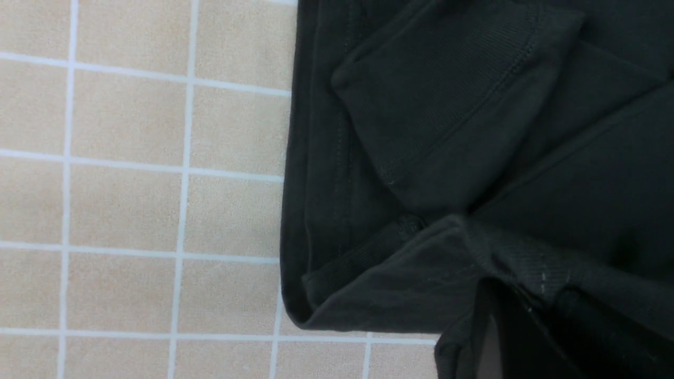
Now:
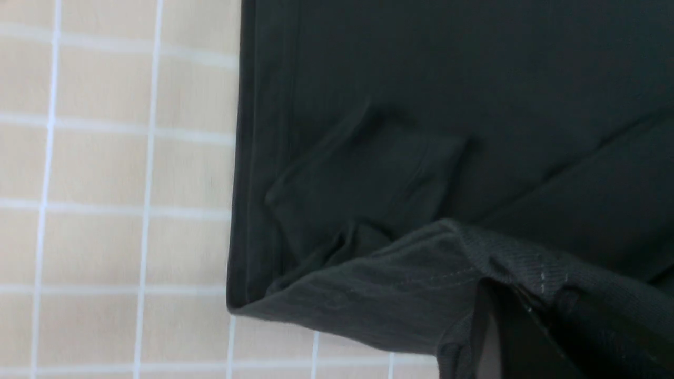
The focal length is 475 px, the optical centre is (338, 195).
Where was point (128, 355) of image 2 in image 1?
[169, 248]
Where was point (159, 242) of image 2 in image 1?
[205, 121]
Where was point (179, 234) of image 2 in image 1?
[228, 113]
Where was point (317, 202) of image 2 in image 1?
[391, 84]
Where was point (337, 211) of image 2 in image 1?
[415, 97]
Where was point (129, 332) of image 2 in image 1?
[171, 223]
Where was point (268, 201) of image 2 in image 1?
[334, 79]
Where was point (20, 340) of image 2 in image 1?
[48, 223]
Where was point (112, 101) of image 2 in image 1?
out of view
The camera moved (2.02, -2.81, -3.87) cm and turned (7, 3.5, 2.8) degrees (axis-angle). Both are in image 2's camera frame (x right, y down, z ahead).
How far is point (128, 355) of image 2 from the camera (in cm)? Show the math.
Match in image 1: (169, 248)
Lens distortion: small
Corrected for the turn = (169, 248) rotated by (-7, -3.5, -2.8) degrees = (136, 319)
Shift in y = 319 - 355 = -36 px
Pixels from centre = 319 - 195 = 124 px
Depth = (focal length * move down - pixels from centre * move ahead) / shift = (475 * (-2.81) - 124 * (-3.87)) / (-36) = (-1334.75 - (-479.88)) / (-36) = -854.87 / (-36) = 23.7 cm
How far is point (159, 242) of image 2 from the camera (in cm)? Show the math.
Match in image 1: (205, 121)
Lens distortion: small
Corrected for the turn = (205, 121) rotated by (-7, -3.5, -2.8) degrees = (173, 186)
Shift in y = 186 - 242 = -56 px
Pixels from centre = 186 - 195 = -9 px
Depth = (focal length * move down - pixels from centre * move ahead) / shift = (475 * (-2.81) - (-9) * (-3.87)) / (-56) = (-1334.75 - 34.83) / (-56) = -1369.58 / (-56) = 24.5 cm
